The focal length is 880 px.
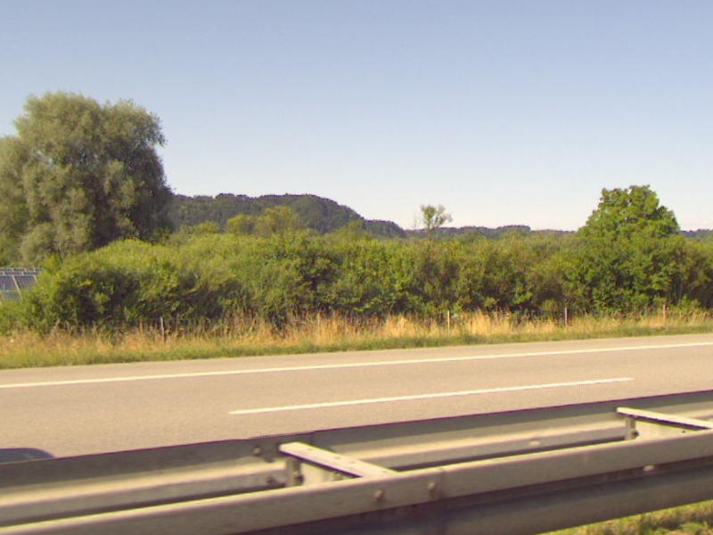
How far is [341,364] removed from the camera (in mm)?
13300

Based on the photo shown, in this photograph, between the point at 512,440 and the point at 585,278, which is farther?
the point at 585,278

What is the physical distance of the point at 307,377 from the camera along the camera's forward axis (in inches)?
452

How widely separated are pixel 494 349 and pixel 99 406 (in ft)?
35.8

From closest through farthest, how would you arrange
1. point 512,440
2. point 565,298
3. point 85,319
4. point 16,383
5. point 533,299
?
point 512,440 < point 16,383 < point 85,319 < point 533,299 < point 565,298

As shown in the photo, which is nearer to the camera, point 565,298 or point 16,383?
point 16,383

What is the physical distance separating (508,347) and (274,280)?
43.1 ft

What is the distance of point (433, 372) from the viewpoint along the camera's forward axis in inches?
476

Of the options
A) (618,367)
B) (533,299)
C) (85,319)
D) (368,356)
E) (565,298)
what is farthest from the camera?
(565,298)

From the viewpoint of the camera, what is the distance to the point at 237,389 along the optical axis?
33.5 feet

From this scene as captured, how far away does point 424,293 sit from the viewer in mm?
32914

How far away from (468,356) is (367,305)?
1590 cm

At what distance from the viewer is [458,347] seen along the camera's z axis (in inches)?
646

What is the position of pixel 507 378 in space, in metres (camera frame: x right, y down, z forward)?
(1.93, 1.37, 11.50)

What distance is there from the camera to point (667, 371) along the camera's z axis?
40.5ft

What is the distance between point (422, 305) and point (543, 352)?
16343 millimetres

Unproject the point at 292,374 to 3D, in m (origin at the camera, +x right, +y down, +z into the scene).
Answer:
(-0.88, 1.37, 11.83)

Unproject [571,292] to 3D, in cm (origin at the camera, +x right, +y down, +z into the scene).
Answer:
(904, 100, 3773)

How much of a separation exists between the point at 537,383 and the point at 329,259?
1981 cm

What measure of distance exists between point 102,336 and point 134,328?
308mm

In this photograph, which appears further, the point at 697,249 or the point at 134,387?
the point at 697,249

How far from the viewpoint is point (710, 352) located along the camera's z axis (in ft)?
50.3

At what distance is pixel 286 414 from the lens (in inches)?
334
